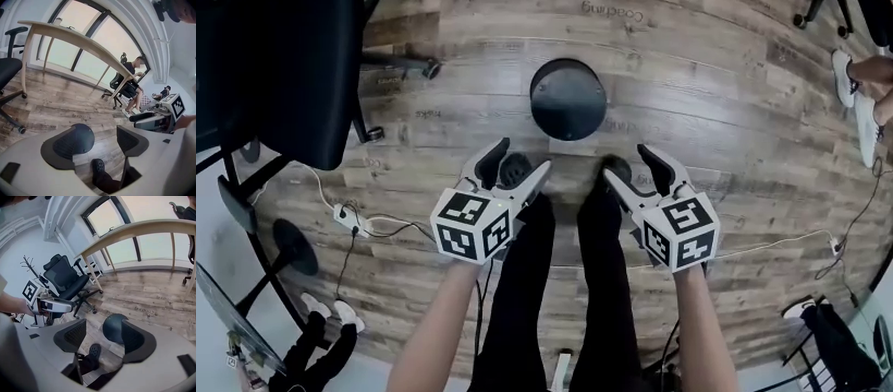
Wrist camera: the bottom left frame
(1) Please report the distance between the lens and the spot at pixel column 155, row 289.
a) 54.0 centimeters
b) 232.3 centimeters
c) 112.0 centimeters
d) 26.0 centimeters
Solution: a
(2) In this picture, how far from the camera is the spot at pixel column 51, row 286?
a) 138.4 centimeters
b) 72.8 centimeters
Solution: a
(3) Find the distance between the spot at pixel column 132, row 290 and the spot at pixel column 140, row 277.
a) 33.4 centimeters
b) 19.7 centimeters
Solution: a
